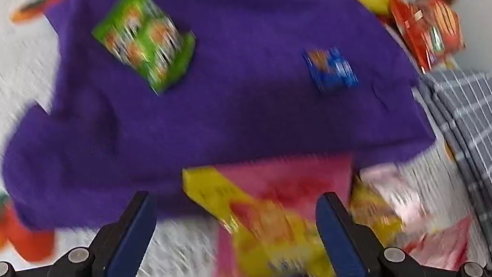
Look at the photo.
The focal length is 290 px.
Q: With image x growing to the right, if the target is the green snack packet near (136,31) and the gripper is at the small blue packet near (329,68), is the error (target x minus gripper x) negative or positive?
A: negative
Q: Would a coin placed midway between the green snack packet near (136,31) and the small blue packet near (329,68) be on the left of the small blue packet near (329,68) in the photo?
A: yes
